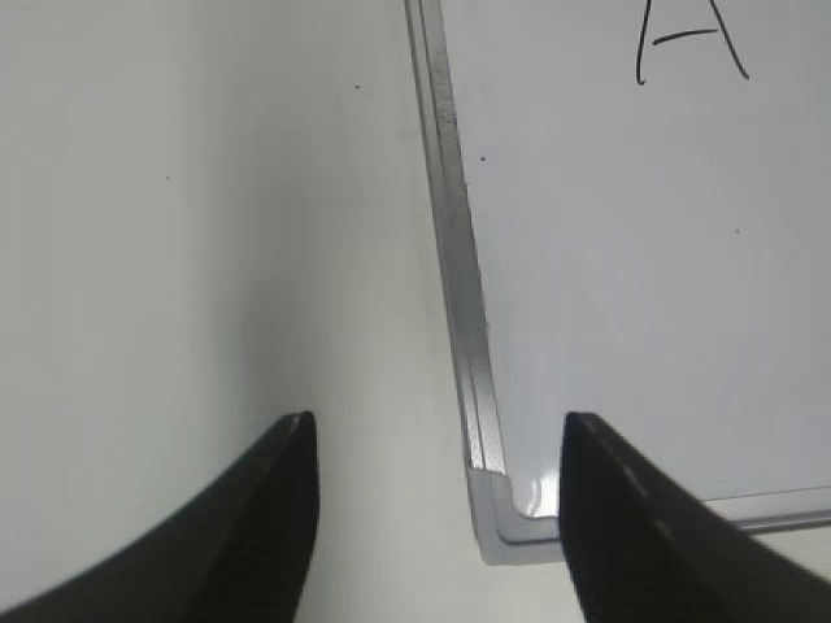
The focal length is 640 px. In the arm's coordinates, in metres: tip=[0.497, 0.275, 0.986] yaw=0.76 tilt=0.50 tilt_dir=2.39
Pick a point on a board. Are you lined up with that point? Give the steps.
Board: pixel (597, 286)
Spot straight below the gripper: (434, 412)
Error right in the picture ≈ 0.084 m
Error up in the picture ≈ 0.066 m
Picture right, in the arm's axes = (cos(yaw), sin(yaw)) = (cos(0.76), sin(0.76)) = (0.725, 0.689)
Picture up, in the arm's axes = (-sin(yaw), cos(yaw)) = (-0.689, 0.725)
Move = error right × picture right + error up × picture up = 0.084 × (0.725, 0.689) + 0.066 × (-0.689, 0.725) = (0.015, 0.106) m
Target = tip + move = (0.497, 0.275) + (0.015, 0.106) = (0.512, 0.381) m
Length of the move = √(0.015² + 0.106²) = 0.107 m
Lined up (within 0.02 m)? 0.107 ≥ 0.02, so no
